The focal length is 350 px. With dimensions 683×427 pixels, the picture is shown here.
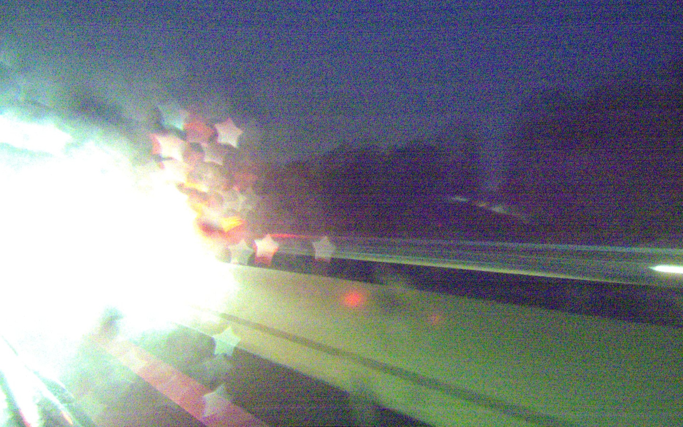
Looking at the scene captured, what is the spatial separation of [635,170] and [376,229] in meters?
23.8

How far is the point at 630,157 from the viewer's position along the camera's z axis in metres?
30.3

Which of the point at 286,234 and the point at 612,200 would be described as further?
the point at 286,234

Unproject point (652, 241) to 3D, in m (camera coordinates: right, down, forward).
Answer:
(21.65, 1.93, 24.29)

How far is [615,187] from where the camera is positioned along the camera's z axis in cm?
3058

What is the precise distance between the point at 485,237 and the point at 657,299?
99.4 ft

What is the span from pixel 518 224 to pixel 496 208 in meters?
3.58

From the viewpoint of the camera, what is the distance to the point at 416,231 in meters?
37.0

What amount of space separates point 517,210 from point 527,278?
1289 inches

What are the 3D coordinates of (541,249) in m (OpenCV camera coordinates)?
(14.86, 2.61, 25.63)

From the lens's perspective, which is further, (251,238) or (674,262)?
(251,238)

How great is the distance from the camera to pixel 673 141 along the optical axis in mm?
28233

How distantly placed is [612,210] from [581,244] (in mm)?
7372

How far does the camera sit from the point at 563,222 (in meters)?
29.0

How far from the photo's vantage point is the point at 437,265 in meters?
5.06

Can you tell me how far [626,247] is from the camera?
22.5 metres

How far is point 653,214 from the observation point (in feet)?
86.1

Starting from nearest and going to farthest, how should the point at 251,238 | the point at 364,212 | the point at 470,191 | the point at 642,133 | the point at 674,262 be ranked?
the point at 674,262
the point at 642,133
the point at 470,191
the point at 364,212
the point at 251,238

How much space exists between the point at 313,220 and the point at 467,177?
21.0 metres

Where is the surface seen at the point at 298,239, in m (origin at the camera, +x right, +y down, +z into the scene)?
(-4.61, 3.25, 43.69)

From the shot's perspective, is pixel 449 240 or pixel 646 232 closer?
pixel 646 232

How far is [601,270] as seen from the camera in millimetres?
14328

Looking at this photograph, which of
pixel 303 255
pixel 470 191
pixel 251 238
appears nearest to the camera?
pixel 303 255
